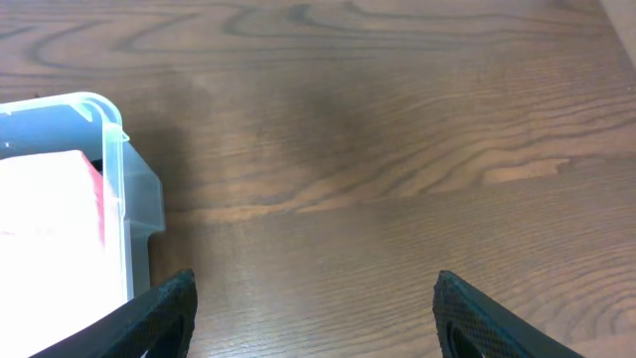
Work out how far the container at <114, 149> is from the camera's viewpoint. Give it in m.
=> The container at <114, 149> sits about 0.231 m away.
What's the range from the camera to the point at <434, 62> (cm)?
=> It's about 43.3 cm away.
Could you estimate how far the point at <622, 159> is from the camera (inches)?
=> Its depth is about 16.0 in.
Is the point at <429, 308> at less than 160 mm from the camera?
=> No.
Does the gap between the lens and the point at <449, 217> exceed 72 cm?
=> No.
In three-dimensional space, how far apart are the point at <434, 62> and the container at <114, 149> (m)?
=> ~0.391 m
